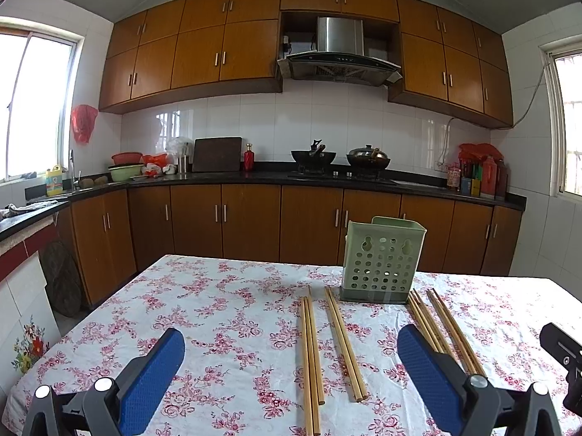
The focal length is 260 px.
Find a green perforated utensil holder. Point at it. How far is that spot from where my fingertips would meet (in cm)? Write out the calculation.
Where the fingertips would meet: at (290, 322), depth ≈ 13.1 cm
Green perforated utensil holder: at (383, 250), depth ≈ 39.9 cm
Forward = object depth - fingertip depth = 39.9 - 13.1 = 26.8 cm
Right of the fingertips ≈ 14.9 cm
Down from the fingertips ≈ -4.3 cm
Distance = √(forward² + right² + down²) = √(26.8² + 14.9² + (-4.3)²) = 31.0 cm
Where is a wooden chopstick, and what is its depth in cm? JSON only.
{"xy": [339, 327], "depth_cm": 35.6}
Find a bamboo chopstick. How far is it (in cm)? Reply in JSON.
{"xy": [304, 336], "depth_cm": 33.4}
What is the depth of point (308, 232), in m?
1.59
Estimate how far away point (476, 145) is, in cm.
167.1
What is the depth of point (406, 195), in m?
1.47
